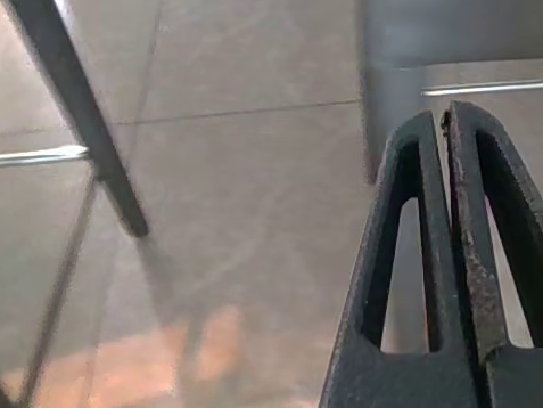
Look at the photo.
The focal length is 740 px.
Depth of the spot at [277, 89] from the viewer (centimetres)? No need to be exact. 135
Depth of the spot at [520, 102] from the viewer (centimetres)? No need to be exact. 124
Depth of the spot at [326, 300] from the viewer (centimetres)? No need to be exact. 103
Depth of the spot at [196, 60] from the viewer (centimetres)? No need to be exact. 144
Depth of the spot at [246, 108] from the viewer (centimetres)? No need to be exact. 132
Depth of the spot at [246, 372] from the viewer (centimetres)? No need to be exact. 97
